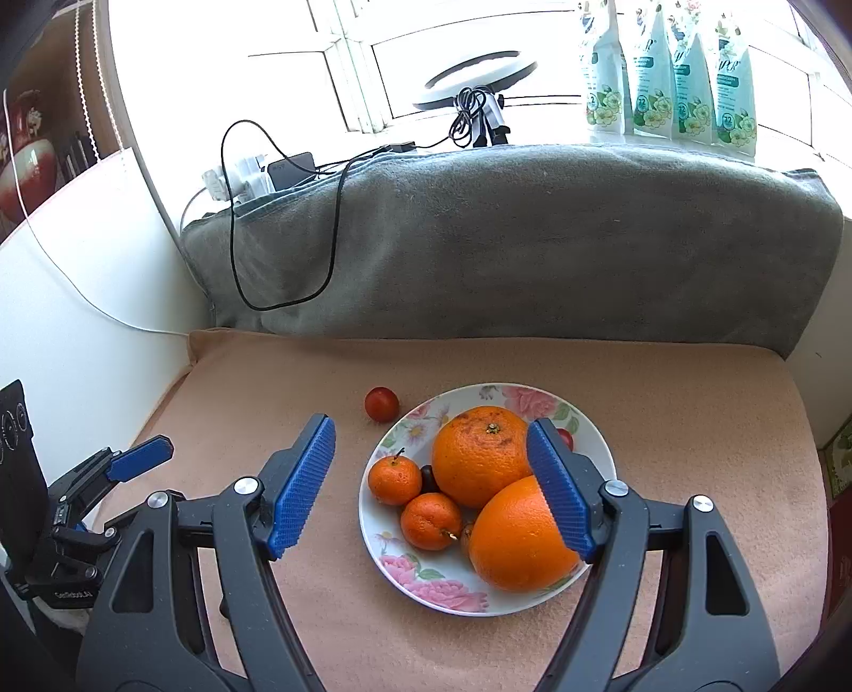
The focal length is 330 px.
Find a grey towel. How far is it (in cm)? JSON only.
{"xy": [533, 240], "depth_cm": 23.4}
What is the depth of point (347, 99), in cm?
80.6
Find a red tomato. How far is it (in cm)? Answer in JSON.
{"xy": [381, 405], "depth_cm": 28.5}
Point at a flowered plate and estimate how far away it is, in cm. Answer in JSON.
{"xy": [410, 578], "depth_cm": 16.5}
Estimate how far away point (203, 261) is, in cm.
40.0
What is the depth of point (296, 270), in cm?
33.3
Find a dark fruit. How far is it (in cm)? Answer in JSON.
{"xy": [429, 478], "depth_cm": 21.9}
